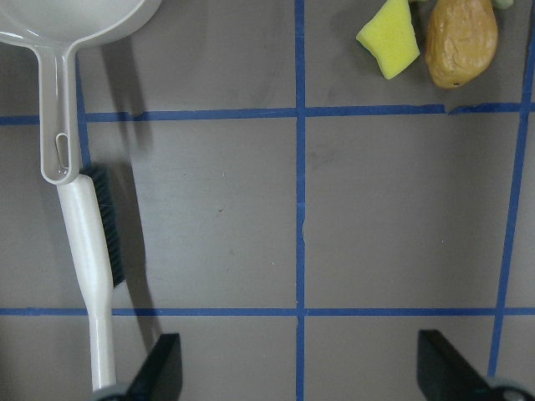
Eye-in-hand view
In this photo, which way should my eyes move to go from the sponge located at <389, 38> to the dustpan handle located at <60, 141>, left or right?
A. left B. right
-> A.
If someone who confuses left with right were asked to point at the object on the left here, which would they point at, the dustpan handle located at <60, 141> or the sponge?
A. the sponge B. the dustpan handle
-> A.
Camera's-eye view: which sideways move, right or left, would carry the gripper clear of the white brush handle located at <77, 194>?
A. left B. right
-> B.
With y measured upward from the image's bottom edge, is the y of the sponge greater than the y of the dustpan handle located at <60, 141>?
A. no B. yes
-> B.
